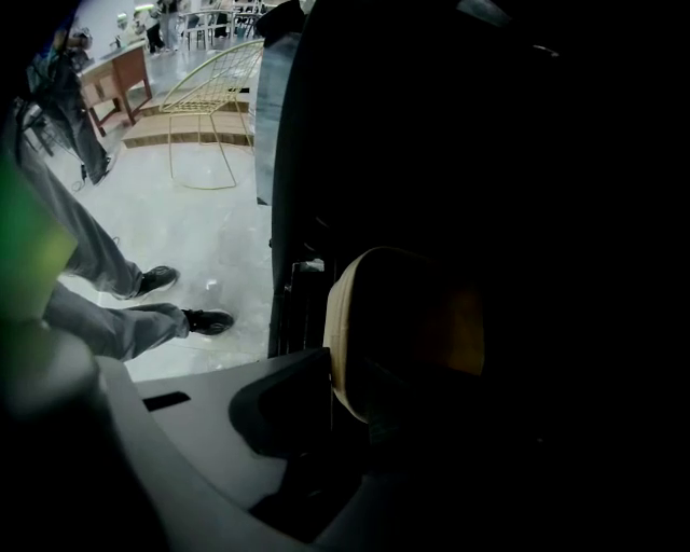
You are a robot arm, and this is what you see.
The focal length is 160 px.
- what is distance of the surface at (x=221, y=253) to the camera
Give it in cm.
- 70.3 cm or so.
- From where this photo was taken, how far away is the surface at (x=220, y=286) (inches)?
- About 26.6 in from the camera.
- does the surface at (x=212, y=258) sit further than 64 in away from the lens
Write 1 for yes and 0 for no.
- 0
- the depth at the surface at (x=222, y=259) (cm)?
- The surface at (x=222, y=259) sits about 70.1 cm away.
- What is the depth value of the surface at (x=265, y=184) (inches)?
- Estimated at 27.4 in.
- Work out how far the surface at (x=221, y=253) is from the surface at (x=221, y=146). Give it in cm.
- approx 84.5 cm
